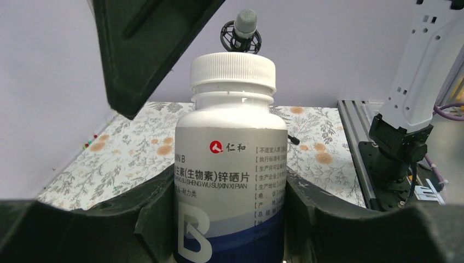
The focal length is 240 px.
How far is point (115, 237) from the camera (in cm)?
5.5
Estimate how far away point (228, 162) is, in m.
0.08
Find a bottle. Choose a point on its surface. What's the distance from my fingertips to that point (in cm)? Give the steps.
Where the fingertips would meet: pixel (229, 163), depth: about 14.9 cm
Bottle: pixel (231, 165), depth: about 8.4 cm
Forward = object depth - fingertip depth = 8.4 - 14.9 = -6.5 cm
Right of the fingertips: about 0.1 cm
Down from the fingertips: about -0.8 cm
Distance = sqrt(forward^2 + right^2 + down^2) = sqrt((-6.5)^2 + 0.1^2 + (-0.8)^2) = 6.5 cm
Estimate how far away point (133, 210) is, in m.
0.07
